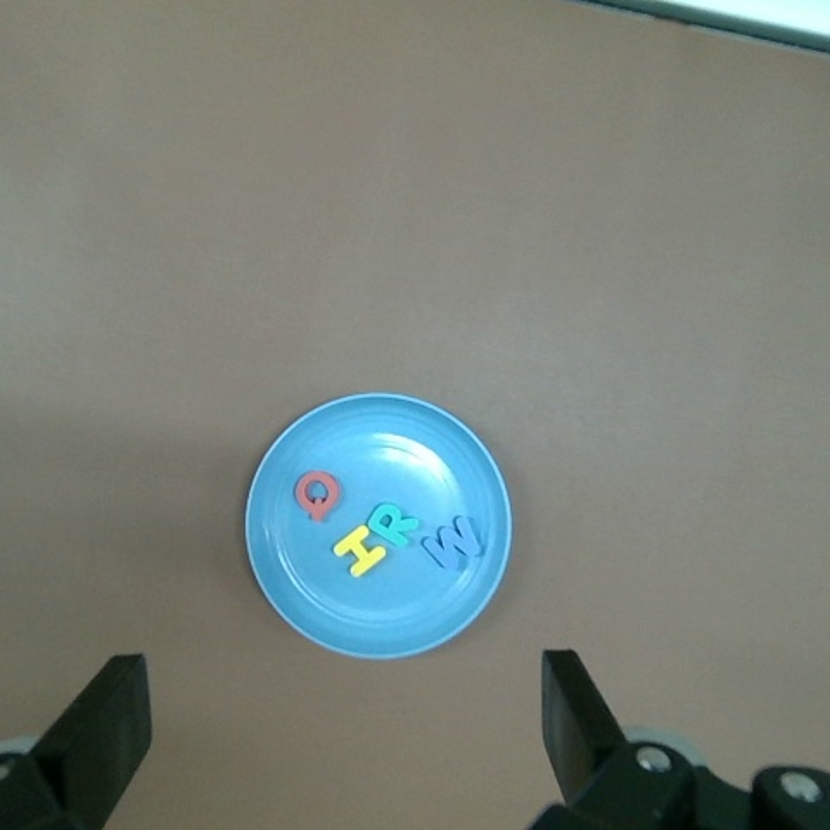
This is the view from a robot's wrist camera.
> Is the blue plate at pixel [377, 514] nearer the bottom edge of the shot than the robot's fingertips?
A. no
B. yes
A. no
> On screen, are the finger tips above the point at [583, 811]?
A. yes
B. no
A. yes
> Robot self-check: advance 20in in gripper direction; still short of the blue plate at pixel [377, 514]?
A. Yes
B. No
B. No
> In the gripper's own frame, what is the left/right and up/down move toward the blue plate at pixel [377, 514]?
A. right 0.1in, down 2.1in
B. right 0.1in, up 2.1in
A. right 0.1in, down 2.1in
